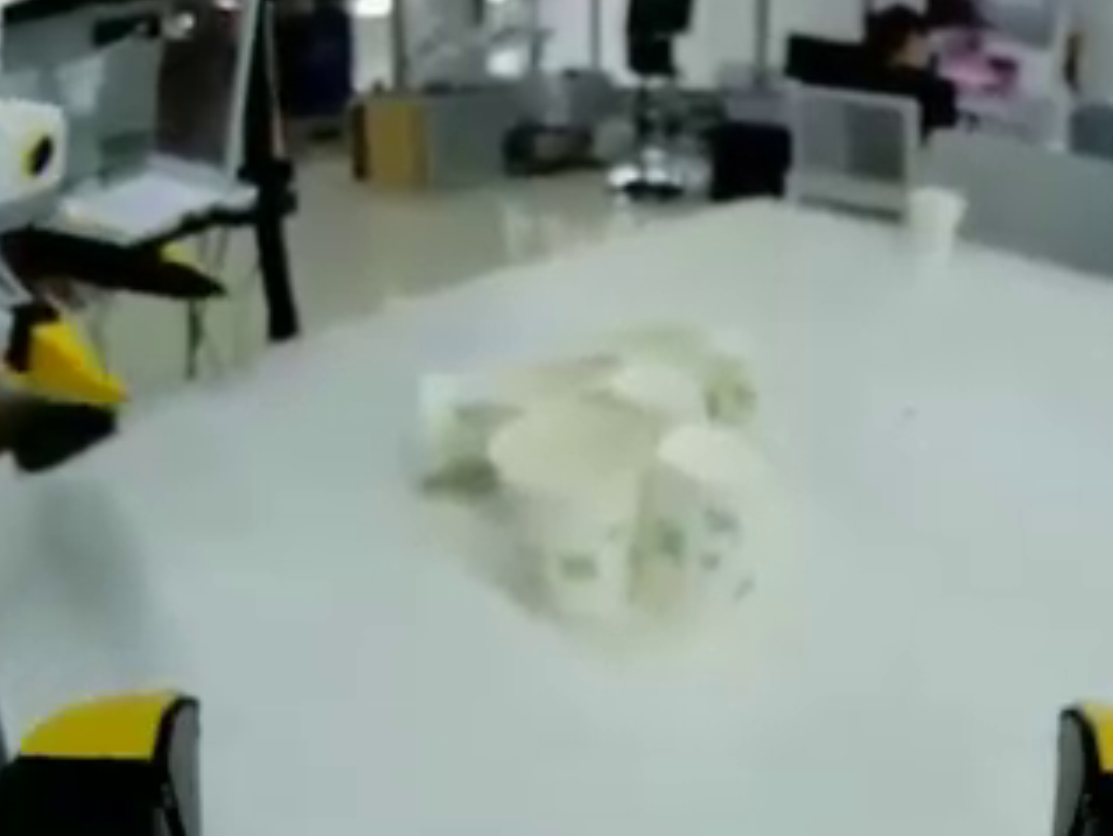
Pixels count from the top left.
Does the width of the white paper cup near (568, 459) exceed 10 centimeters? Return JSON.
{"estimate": false}
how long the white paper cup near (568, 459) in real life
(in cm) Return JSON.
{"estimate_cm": 10.4}
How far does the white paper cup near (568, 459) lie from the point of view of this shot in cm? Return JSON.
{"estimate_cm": 32.9}
